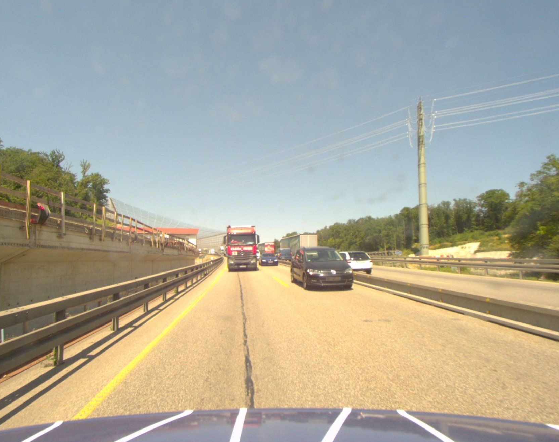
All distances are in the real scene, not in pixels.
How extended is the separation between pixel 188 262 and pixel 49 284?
46.8m

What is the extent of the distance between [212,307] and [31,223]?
706 cm

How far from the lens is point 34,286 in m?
11.0

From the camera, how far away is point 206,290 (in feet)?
43.3

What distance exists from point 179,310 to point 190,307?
0.36m

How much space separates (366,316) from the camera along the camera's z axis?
766cm

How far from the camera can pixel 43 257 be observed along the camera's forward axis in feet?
35.3

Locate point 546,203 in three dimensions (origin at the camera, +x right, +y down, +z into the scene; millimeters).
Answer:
(49653, -2675, 65964)

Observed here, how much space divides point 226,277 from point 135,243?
6688 millimetres

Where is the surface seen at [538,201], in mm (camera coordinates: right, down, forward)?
(48307, -3083, 65973)

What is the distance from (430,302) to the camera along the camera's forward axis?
8.41m

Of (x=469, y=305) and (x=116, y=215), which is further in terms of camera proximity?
(x=116, y=215)

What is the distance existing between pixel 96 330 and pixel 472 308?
7.47 metres

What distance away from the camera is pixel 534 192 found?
70562 mm

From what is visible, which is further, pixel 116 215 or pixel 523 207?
pixel 523 207

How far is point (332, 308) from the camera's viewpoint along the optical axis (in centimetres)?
873

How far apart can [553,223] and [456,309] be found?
7195 cm

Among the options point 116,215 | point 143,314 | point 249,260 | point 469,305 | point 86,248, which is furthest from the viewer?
point 249,260

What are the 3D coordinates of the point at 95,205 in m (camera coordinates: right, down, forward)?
(-9.01, -0.73, 14.04)

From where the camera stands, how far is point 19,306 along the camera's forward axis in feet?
33.0

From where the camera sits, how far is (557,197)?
56888 mm

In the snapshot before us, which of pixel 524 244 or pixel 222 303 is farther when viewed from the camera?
pixel 524 244

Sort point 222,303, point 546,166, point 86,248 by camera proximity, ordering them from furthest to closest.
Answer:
point 546,166
point 86,248
point 222,303
